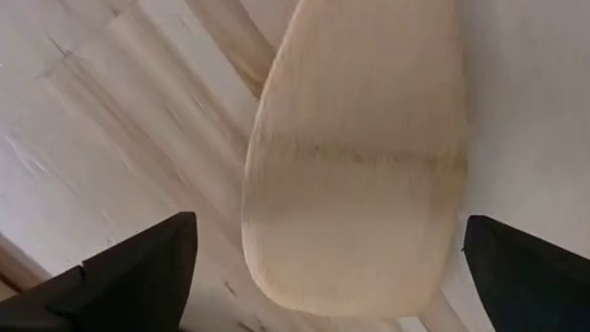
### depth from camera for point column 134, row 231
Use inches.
5.0 inches

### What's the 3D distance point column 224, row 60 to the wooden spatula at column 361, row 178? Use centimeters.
4.7 centimeters

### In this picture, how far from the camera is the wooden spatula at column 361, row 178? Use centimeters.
11.4 centimeters

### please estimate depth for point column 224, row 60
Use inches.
4.2 inches

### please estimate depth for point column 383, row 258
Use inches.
4.9 inches

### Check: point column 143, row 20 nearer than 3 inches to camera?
no

